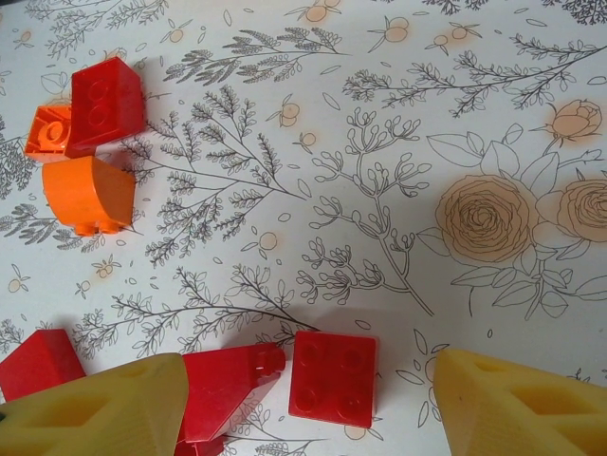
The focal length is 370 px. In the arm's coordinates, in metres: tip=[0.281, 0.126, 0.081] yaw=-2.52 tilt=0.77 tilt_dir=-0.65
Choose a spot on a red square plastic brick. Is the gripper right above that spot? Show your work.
Red square plastic brick: at (334, 365)
Spot straight below the gripper: (345, 358)
Offset right in the image ≈ -0.005 m
Offset up in the image ≈ -0.003 m
Image right, in the arm's axes = (cos(yaw), sin(yaw)) = (cos(-2.52), sin(-2.52)) = (-0.813, -0.582)
Image up, in the arm's axes = (-sin(yaw), cos(yaw)) = (0.582, -0.813)
Move = offset right × image right + offset up × image up = -0.005 × (-0.813, -0.582) + (-0.003) × (0.582, -0.813) = (0.002, 0.005) m
Goal = tip + move = (0.281, 0.126) + (0.002, 0.005) = (0.283, 0.131) m
Length of the move = √(0.002² + 0.005²) = 0.005 m
Lined up (within 0.02 m)? 0.005 < 0.02, so yes
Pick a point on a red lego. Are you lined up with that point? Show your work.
Red lego: at (108, 108)
Spot straight below the gripper: (345, 358)
Offset right in the image ≈ -0.121 m
Offset up in the image ≈ 0.128 m
Image right, in the arm's axes = (cos(yaw), sin(yaw)) = (cos(-2.52), sin(-2.52)) = (-0.813, -0.582)
Image up, in the arm's axes = (-sin(yaw), cos(yaw)) = (0.582, -0.813)
Move = offset right × image right + offset up × image up = -0.121 × (-0.813, -0.582) + 0.128 × (0.582, -0.813) = (0.173, -0.034) m
Goal = tip + move = (0.281, 0.126) + (0.173, -0.034) = (0.454, 0.092) m
Length of the move = √(0.173² + (-0.034)²) = 0.176 m
Lined up (within 0.02 m)? 0.176 ≥ 0.02, so no
